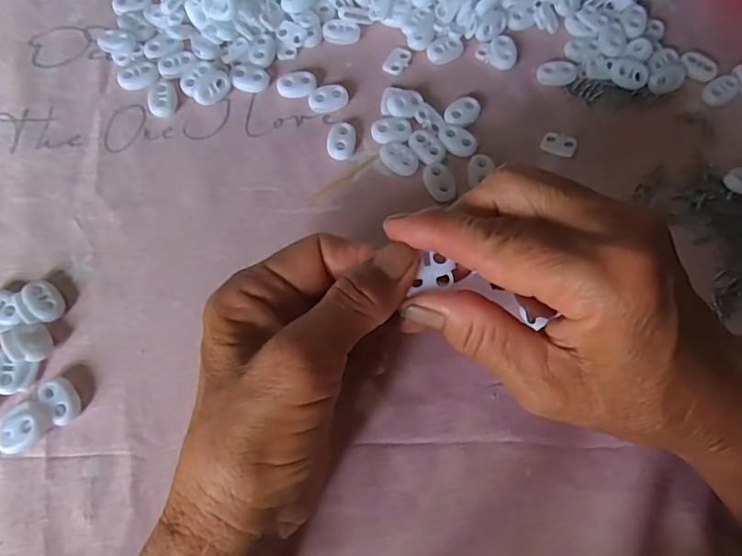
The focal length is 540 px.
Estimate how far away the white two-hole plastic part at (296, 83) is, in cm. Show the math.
Edge pixels: (276, 87), (316, 81)
Actual size: about 2.3 cm
Size in the image = sqrt((316 - 276)^2 + (87 - 81)^2) = 40 px
Distance = focal length * actual size / size in the image = 540 * 2.3 / 40 = 31.1 cm
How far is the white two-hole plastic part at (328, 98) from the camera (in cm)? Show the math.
Edge pixels: (307, 98), (349, 98)
Actual size: about 2.4 cm
Size in the image = 349 - 307 = 42 px
Distance = focal length * actual size / size in the image = 540 * 2.4 / 42 = 30.9 cm
